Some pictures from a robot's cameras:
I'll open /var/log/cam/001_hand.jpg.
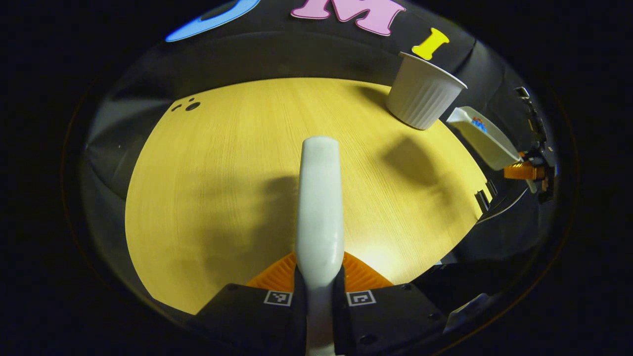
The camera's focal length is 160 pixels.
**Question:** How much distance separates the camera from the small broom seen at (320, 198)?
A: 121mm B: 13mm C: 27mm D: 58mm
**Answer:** A

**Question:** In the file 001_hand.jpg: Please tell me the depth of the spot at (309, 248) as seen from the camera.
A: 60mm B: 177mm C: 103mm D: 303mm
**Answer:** C

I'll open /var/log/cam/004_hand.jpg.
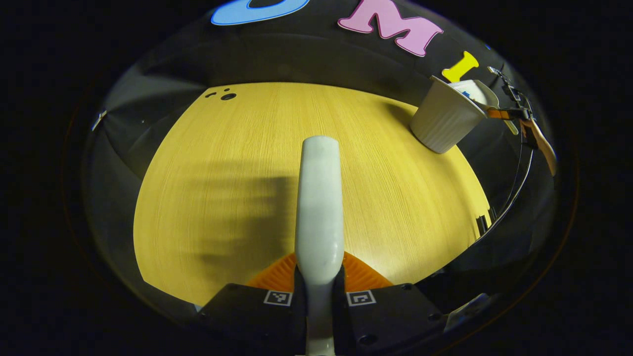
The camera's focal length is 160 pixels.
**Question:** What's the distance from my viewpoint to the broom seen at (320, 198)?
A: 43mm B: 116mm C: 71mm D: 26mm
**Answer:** B

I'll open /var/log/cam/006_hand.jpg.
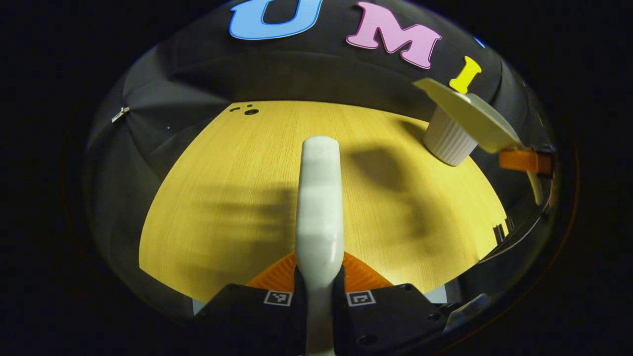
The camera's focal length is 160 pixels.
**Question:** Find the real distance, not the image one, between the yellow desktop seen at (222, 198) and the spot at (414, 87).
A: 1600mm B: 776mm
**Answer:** B

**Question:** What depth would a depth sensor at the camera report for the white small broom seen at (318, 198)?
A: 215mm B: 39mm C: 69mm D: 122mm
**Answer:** D

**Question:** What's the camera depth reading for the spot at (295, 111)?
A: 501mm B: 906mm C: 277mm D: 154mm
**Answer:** A

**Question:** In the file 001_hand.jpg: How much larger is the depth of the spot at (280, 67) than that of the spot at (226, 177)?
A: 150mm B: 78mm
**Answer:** A

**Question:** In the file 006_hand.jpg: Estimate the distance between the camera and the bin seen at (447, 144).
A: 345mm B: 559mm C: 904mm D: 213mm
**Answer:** A

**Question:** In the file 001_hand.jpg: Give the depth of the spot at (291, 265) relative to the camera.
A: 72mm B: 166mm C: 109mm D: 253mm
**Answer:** C

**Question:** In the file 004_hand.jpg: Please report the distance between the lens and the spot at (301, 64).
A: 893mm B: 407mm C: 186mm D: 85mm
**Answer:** B

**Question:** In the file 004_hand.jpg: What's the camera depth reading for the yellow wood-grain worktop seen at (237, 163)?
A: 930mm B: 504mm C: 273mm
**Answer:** C

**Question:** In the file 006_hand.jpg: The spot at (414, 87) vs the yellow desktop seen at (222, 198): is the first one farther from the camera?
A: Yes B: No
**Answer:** A

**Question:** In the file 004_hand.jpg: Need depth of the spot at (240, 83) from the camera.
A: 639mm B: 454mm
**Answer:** B

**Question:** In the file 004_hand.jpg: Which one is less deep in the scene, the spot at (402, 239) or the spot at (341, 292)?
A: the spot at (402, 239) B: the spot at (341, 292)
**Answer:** B

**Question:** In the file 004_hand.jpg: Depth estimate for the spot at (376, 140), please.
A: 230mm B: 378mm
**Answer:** B

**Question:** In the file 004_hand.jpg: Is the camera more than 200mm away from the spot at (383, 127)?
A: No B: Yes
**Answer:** B

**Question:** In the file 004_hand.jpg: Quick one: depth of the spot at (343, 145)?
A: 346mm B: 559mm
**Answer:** A

